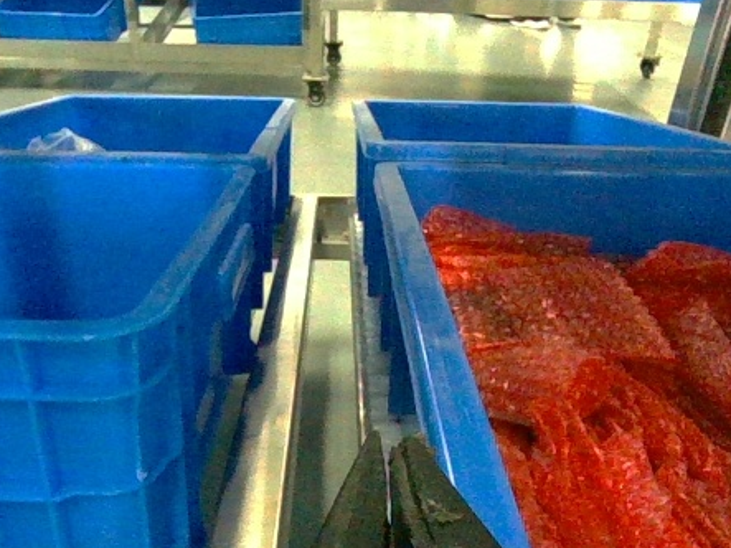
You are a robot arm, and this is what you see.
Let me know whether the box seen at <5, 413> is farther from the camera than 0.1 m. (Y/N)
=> Y.
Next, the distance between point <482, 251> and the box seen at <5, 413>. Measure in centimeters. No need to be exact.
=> 37 cm.
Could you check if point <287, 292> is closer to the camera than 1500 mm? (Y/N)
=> Y.
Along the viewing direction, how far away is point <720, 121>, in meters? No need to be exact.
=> 0.84 m.
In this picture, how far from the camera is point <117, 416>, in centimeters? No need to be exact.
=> 25 cm.
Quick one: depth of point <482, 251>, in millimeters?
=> 526 mm.
